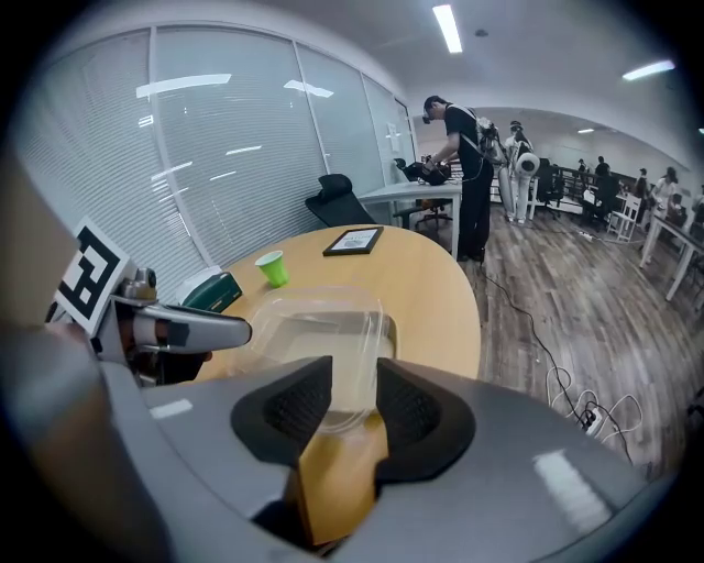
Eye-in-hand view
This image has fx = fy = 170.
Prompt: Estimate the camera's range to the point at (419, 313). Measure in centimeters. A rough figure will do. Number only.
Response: 24

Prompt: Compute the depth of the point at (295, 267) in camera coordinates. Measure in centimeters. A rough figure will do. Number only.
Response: 49

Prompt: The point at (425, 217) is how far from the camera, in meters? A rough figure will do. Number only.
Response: 2.64

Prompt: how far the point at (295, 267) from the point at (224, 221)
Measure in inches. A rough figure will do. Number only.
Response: 26

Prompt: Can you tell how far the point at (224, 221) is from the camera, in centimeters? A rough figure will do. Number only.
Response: 74

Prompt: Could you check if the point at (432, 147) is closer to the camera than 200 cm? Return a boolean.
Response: false

